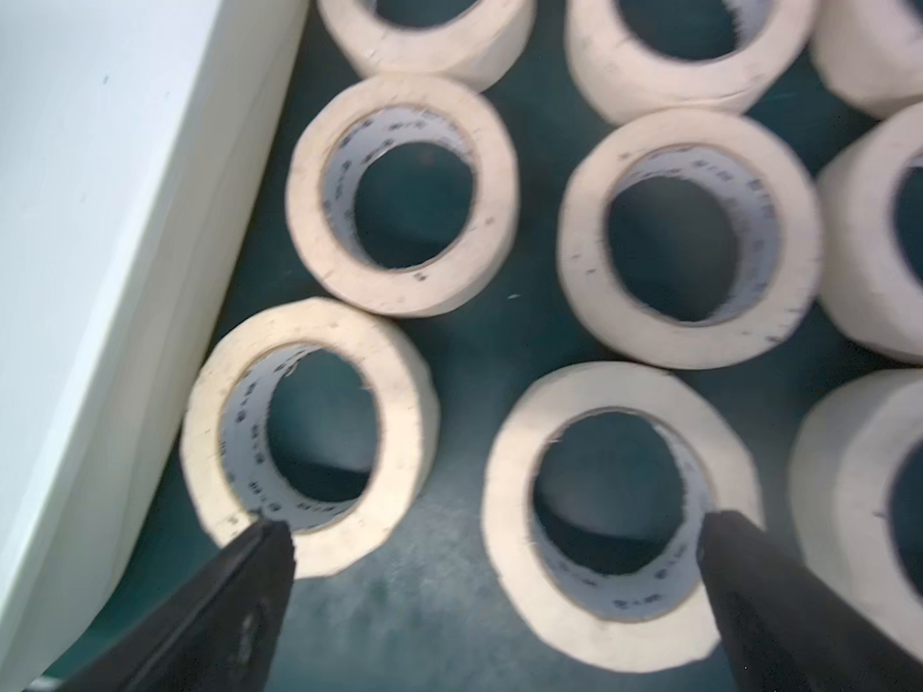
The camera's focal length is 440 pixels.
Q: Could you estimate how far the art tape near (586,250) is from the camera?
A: Approximately 213 mm.
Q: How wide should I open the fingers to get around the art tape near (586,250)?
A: It's about 121 mm across.
